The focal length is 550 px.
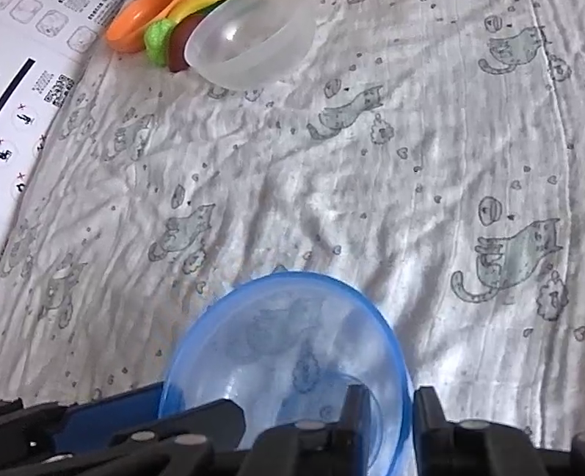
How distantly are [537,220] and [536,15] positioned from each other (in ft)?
0.476

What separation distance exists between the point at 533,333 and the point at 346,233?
4.04 inches

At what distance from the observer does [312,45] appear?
1.164ft

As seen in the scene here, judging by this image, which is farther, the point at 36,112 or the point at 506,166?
the point at 36,112

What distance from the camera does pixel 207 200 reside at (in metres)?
0.325

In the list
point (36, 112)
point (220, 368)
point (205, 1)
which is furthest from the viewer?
point (36, 112)

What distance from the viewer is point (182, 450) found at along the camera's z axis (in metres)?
0.089

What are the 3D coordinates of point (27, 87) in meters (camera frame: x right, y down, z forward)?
(-0.307, -0.170, 0.554)

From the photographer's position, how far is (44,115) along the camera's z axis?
0.553 metres

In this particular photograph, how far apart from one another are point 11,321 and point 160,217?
16.1cm

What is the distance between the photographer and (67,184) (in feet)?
1.408

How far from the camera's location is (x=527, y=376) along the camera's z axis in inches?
7.44

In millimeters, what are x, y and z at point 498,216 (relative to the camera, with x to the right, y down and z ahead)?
(91, -10, 229)

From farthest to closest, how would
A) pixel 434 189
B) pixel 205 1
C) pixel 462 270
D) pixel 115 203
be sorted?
pixel 205 1, pixel 115 203, pixel 434 189, pixel 462 270

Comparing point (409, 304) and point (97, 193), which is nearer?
point (409, 304)

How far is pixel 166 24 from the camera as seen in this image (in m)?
0.423

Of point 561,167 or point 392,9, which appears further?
point 392,9

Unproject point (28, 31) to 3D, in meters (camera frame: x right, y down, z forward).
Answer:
(-0.331, -0.249, 0.578)

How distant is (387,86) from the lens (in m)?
0.302

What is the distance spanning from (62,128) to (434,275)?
15.93 inches

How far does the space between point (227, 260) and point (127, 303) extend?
73 mm

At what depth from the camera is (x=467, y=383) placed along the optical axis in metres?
0.198

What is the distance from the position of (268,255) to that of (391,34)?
16.2 centimetres
